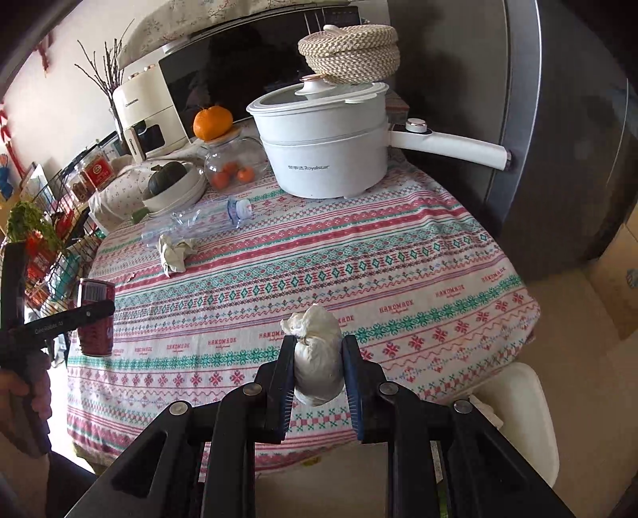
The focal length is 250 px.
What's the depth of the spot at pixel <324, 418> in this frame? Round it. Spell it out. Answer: Eight inches.
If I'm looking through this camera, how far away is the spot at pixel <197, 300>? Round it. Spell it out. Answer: Thirteen inches.
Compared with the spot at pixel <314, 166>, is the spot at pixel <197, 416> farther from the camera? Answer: No.
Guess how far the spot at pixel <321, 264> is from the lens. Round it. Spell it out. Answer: Thirteen inches.
